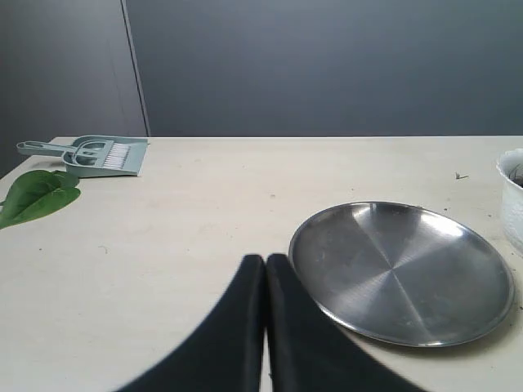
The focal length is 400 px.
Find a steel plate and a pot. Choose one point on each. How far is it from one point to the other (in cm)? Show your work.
Steel plate: pixel (401, 273), depth: about 39.6 cm
Pot: pixel (513, 204), depth: about 39.1 cm
Difference across the image: about 12.5 cm
Depth difference = 39.6 - 39.1 = 0.5 cm
Straight-line distance = sqrt(difference across the image^2 + depth difference^2) = sqrt(12.5^2 + 0.5^2) = 12.5 cm
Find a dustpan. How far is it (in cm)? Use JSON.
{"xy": [97, 155], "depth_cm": 62.3}
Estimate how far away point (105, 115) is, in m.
1.102
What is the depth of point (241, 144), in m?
0.688
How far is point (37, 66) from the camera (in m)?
1.043
